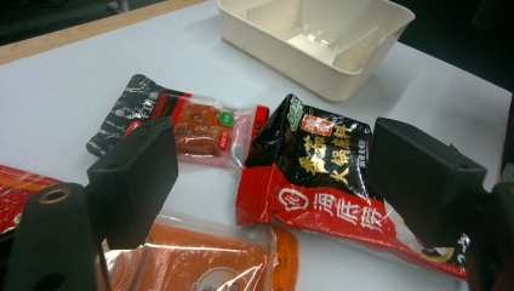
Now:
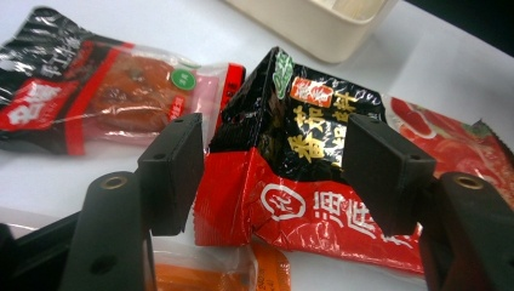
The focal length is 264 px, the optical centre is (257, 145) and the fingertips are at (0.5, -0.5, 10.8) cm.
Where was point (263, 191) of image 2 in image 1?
[280, 192]
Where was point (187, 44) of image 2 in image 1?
[227, 91]
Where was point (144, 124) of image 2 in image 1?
[203, 149]
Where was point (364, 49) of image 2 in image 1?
[364, 88]
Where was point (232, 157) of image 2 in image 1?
[259, 170]
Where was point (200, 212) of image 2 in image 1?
[239, 204]
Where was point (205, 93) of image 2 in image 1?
[241, 127]
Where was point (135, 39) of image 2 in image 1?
[191, 90]
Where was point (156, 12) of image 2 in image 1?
[204, 69]
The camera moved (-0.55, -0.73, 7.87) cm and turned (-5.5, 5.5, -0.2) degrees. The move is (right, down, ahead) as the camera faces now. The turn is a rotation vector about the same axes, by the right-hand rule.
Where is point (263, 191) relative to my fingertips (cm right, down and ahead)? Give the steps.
Same point in image 1: (280, 192)
Lens distortion: small
Without the rotation = (280, 192) rotated by (5.5, -5.5, 0.2) degrees = (254, 166)
Shift in y = 166 − 191 = -25 px
Pixels from centre = 166 − 145 = 21 px
Depth = (focal length × move down − pixels from centre × move ahead) / shift = (264 × (-0.73) − 21 × 7.87) / (-25) = (-192.72 − 165.27) / (-25) = -357.99 / (-25) = 14.3 cm
Right of the camera = (x − centre x) × depth / focal length = (263 − 257) × 14.3 / 264 = 0.3 cm
Down from the camera = (y − centre y) × depth / focal length = (191 − 145) × 14.3 / 264 = 2.5 cm
Offset = (right, down, depth) − fingertips = (0.3, 2.5, 14.3) − (0.5, -0.5, 10.8) = (-0.2, 3.0, 3.5) cm
Between the fingers? no
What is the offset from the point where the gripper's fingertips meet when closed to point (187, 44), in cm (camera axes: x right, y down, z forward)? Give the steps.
Same point in image 1: (227, 91)
Lens distortion: small
Without the rotation = (227, 91) rotated by (5.5, -5.5, 0.2) degrees = (200, 63)
Shift in y = 63 − 44 = 19 px
Pixels from centre = 63 − 145 = -82 px
Depth = (focal length × move down − pixels from centre × move ahead) / shift = (264 × (-0.73) − (-82) × 7.87) / 19 = (-192.72 − (-645.34)) / 19 = 452.62 / 19 = 23.8 cm
Right of the camera = (x − centre x) × depth / focal length = (187 − 257) × 23.8 / 264 = -6.3 cm
Down from the camera = (y − centre y) × depth / focal length = (44 − 145) × 23.8 / 264 = -9.1 cm
Offset = (right, down, depth) − fingertips = (-6.3, -9.1, 23.8) − (0.5, -0.5, 10.8) = (-6.8, -8.6, 13.0) cm
Between the fingers? no
